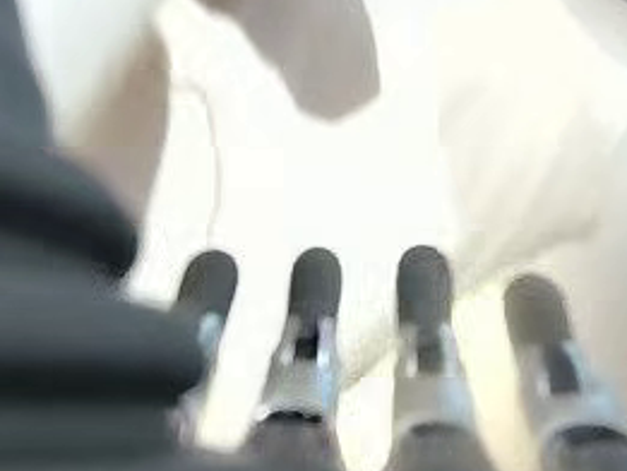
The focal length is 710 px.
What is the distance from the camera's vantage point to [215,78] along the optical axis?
425mm

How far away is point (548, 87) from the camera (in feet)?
2.622

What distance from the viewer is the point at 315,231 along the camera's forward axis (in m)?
0.482

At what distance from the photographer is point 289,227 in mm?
460

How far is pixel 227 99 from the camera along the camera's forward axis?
1.413 feet

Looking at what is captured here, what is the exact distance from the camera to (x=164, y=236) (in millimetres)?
374
